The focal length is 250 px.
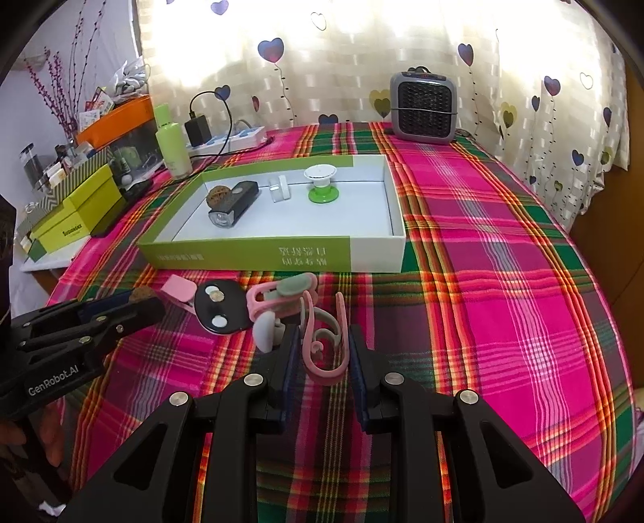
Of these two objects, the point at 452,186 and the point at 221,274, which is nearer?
the point at 221,274

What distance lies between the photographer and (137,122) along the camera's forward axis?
415 mm

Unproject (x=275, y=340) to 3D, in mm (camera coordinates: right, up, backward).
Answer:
(-26, -42, -141)

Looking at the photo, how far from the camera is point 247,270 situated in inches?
7.82

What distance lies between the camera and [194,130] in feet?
1.413

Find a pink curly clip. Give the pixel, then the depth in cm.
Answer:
[326, 378], 10.5 cm

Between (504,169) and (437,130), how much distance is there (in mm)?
131

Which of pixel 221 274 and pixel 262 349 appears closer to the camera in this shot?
pixel 262 349

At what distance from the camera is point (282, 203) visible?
26.2 centimetres

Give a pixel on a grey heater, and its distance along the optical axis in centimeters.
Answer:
(423,109), 32.3 centimeters

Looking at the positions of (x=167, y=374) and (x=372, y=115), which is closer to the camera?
(x=167, y=374)

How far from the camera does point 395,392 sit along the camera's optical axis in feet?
0.231

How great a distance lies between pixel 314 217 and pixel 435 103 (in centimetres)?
30.8

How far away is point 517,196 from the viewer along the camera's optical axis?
237mm

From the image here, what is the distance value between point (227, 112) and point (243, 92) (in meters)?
0.074

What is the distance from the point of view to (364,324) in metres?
0.154

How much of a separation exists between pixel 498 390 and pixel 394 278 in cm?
10.9

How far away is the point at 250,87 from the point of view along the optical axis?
1.535 ft

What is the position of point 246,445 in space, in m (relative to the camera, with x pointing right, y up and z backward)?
(-0.020, -0.046, -0.052)
